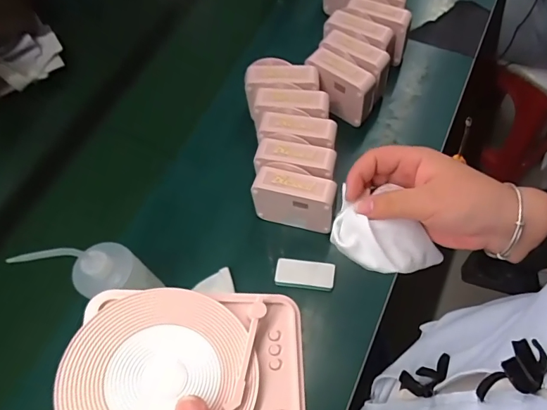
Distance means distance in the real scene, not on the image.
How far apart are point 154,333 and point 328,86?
623 mm

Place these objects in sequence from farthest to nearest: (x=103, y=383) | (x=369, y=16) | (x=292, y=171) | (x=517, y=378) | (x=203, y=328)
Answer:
(x=369, y=16) → (x=292, y=171) → (x=203, y=328) → (x=103, y=383) → (x=517, y=378)

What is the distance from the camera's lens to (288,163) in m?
0.671

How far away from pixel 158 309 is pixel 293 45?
93.3 centimetres

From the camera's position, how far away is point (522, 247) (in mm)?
336

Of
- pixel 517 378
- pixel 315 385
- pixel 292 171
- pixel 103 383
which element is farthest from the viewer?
pixel 292 171

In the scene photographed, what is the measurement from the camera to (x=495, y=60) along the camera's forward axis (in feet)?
3.827

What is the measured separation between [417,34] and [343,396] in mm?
721

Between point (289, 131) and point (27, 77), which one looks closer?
point (289, 131)

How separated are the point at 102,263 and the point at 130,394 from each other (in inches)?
13.32

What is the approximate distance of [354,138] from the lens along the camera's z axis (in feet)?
2.669

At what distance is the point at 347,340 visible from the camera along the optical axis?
629 millimetres

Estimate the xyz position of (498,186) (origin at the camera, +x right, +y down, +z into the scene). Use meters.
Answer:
(0.181, -0.015, 0.330)

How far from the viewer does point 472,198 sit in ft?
1.061

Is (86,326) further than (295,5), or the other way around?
(295,5)

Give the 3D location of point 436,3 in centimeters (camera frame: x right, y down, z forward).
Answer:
(35.8, -43.2, 95.4)

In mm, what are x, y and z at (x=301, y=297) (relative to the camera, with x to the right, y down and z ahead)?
(46, 145, 663)

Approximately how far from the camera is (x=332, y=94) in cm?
78.4

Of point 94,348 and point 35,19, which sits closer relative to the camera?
point 94,348

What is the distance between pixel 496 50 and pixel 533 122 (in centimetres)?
40.6

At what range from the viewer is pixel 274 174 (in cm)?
66.0

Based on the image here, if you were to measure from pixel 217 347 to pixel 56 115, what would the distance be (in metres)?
0.861

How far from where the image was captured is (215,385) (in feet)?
0.798
